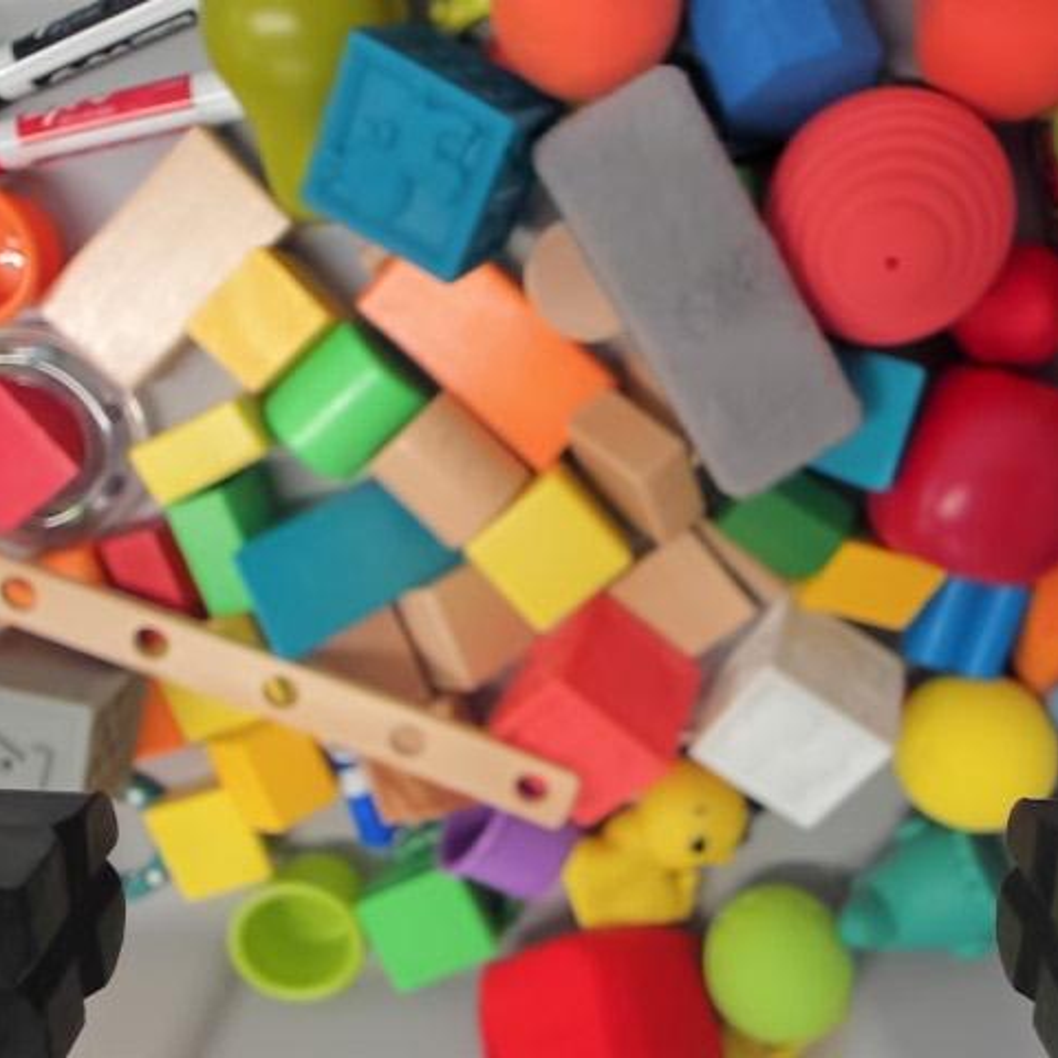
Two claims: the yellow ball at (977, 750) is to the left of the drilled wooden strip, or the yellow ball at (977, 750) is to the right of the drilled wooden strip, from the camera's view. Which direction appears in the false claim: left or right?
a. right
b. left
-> b
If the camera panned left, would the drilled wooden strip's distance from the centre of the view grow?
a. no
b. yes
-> a
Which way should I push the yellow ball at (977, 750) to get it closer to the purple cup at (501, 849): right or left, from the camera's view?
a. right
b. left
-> b
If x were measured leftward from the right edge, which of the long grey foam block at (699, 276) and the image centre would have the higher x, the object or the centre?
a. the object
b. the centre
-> b
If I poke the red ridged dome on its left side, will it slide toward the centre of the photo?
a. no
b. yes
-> a
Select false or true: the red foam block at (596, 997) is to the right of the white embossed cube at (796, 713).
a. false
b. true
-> a
